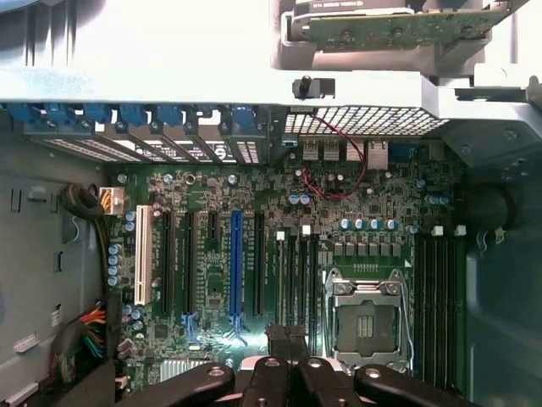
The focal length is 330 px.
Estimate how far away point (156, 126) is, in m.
0.194
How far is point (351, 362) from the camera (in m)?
0.292
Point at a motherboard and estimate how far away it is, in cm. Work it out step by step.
Pixel: (224, 252)
Edges: (109, 279), (415, 256)
Span in the image = sqrt((415 - 109)^2 + (279 - 256)^2) = 307 px
Actual span ≈ 27.3 cm
Distance = focal length * actual span / span in the image = 330 * 27.3 / 307 = 29.3 cm
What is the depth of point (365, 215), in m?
0.301
